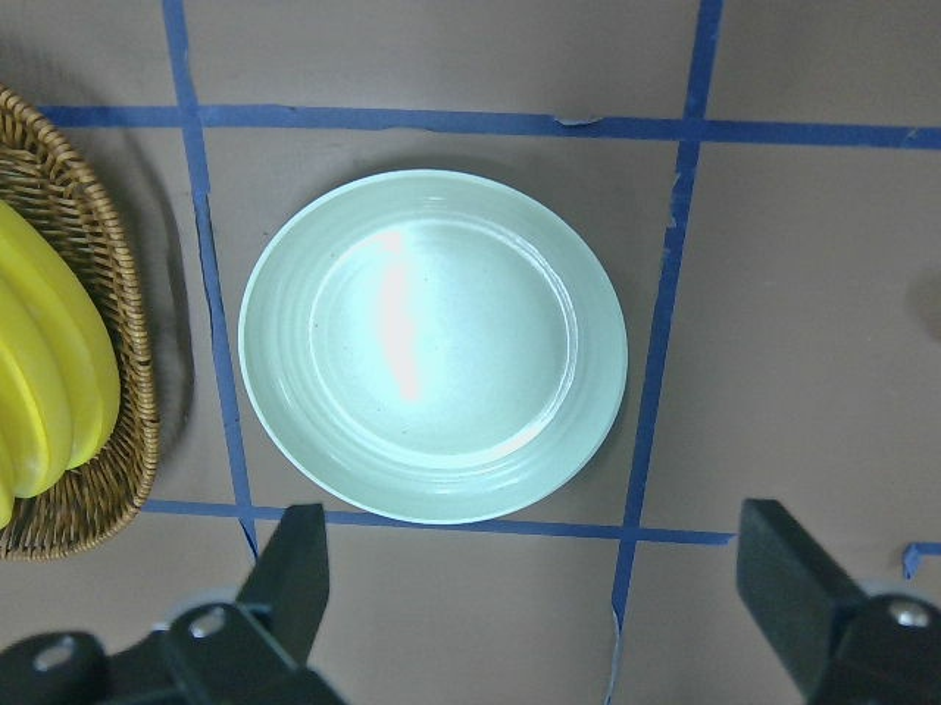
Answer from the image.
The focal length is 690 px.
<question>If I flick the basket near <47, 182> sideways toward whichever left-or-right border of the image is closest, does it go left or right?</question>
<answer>left</answer>
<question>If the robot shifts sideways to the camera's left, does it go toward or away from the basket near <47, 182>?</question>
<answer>toward</answer>
